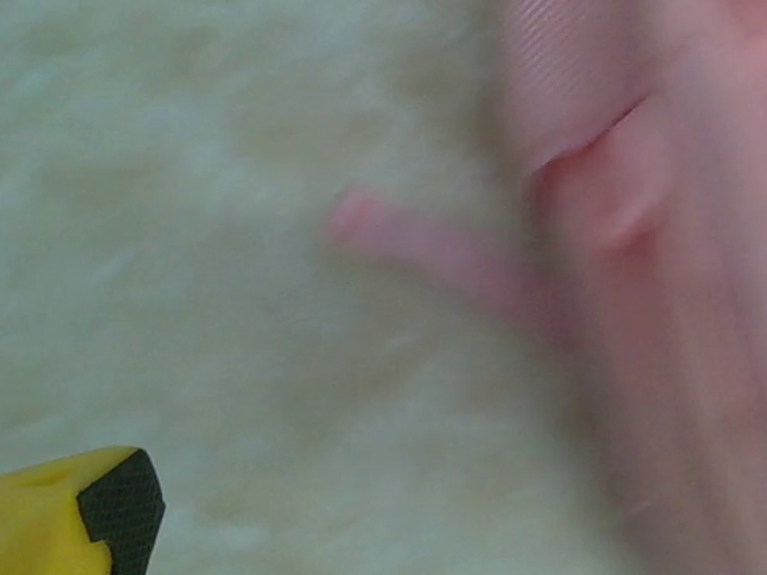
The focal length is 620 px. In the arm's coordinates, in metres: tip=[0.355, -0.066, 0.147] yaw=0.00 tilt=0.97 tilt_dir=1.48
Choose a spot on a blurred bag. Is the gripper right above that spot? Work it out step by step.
Blurred bag: at (707, 191)
Where the gripper would land: (411, 548)
Error right in the image: about 0.067 m
Error up in the image: about 0.079 m
Image right, in the arm's axes = (cos(yaw), sin(yaw)) = (cos(0.00), sin(0.00)) = (1.000, 0.000)
Image up, in the arm's axes = (-sin(yaw), cos(yaw)) = (0.000, 1.000)
Move = error right * image right + error up * image up = 0.067 * (1.000, 0.000) + 0.079 * (0.000, 1.000) = (0.067, 0.079) m
New position = tip + move = (0.355, -0.066) + (0.067, 0.079) = (0.422, 0.013) m
Length of the move = sqrt(0.067^2 + 0.079^2) = 0.104 m
Lined up (within 0.02 m)? 0.104 >= 0.02, so no
